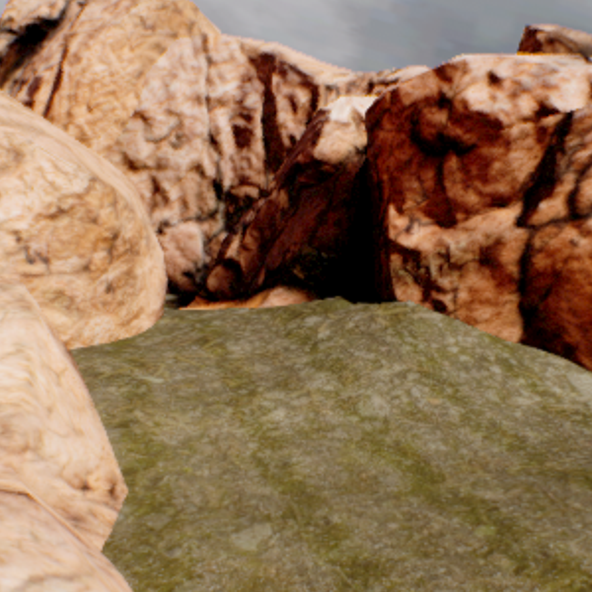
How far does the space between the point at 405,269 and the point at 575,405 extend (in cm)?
914

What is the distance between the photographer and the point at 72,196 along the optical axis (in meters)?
23.1

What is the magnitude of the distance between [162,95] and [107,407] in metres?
47.3

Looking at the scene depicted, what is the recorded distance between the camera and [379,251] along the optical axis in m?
28.3

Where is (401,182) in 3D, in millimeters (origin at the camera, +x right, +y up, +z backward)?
(4889, 5030, -28781)

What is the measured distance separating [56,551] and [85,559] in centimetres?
78

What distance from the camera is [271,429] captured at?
1735 cm

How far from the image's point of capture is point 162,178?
2266 inches

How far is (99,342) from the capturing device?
2476 centimetres

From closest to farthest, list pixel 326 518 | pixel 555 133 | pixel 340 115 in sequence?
1. pixel 326 518
2. pixel 555 133
3. pixel 340 115

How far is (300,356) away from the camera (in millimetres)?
22620

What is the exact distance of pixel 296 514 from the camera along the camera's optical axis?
13.1 meters

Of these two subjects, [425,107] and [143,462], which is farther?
[425,107]

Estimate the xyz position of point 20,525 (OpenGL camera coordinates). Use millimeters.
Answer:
(-3649, -3113, -8617)

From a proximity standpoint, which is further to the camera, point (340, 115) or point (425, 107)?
point (340, 115)

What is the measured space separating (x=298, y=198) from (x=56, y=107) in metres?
35.9

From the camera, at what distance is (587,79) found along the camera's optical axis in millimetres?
25048

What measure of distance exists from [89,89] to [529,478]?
56.8m

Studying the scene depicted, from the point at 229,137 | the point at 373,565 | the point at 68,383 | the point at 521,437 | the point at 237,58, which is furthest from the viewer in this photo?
the point at 237,58

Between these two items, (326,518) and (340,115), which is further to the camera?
(340,115)

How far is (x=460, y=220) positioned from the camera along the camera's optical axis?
85.3 feet

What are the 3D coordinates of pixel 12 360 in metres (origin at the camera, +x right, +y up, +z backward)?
(-5.69, -1.37, -13.44)

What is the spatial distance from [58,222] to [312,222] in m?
14.1
